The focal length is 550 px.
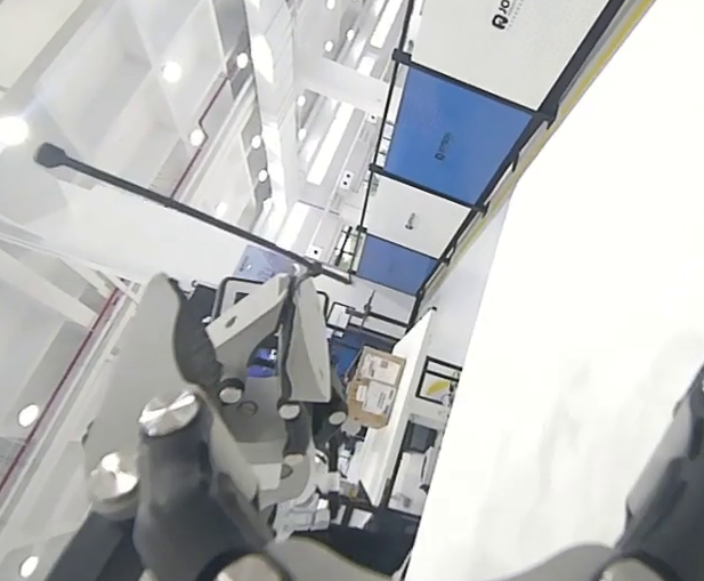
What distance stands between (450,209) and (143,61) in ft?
10.827

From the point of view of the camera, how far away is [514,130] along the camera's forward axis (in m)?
3.159

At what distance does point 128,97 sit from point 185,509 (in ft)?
19.082

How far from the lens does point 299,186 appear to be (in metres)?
5.945

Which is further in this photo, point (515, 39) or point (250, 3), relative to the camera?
point (250, 3)

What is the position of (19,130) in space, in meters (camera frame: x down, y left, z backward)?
(-1.186, 2.306, -4.184)

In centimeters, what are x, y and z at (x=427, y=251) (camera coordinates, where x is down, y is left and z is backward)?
(-38.9, -79.3, -477.0)

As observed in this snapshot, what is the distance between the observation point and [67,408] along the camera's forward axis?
5.728 m

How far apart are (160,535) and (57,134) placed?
5.328 m

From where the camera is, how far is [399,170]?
13.154 ft

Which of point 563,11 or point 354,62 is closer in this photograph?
point 563,11

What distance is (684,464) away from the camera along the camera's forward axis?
0.214 feet

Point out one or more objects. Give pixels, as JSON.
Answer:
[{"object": "zip tie", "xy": [152, 196]}]

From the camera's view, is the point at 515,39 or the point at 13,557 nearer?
the point at 515,39

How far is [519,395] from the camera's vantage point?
425 mm

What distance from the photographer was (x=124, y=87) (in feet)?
16.815

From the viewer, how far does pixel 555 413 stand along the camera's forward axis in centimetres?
34.4

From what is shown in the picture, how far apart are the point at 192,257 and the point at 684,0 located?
4713mm
